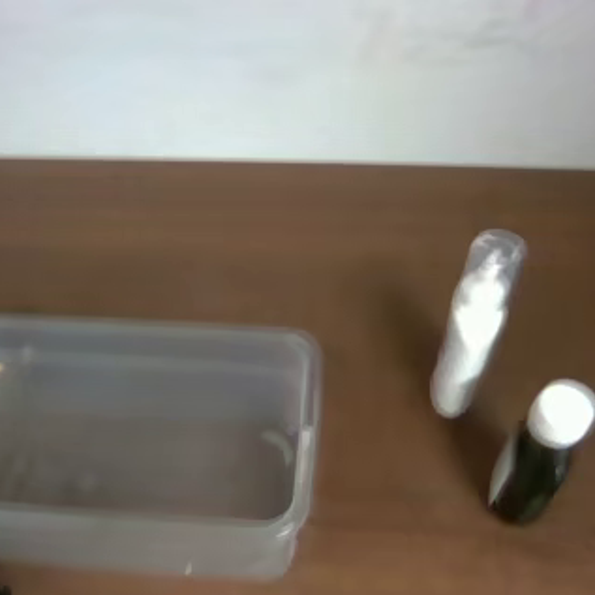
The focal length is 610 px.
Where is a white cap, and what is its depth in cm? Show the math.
Pixel: (565, 411)
Edges: (543, 444), (583, 383)
Apparent size = √((583 − 543)² + (444 − 383)²) = 73 px
True size ≈ 4.0 cm
Distance = focal length × true size ÷ apparent size = 610 × 4.0 ÷ 73 = 33.4 cm
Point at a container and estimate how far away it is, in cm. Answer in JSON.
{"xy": [106, 438], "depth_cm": 45.5}
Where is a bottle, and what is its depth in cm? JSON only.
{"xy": [532, 468], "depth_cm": 35.0}
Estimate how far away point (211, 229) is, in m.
0.605
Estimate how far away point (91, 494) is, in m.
0.427
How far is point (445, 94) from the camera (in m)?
0.602
